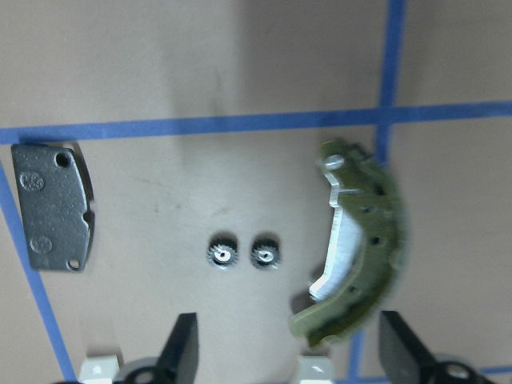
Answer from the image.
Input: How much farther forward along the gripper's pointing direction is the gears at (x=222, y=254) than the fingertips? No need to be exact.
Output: Still 105mm.
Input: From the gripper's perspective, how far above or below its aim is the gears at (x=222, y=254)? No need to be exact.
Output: The gears at (x=222, y=254) are 2mm up.
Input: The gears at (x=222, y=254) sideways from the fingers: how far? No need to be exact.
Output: Around 38mm left.
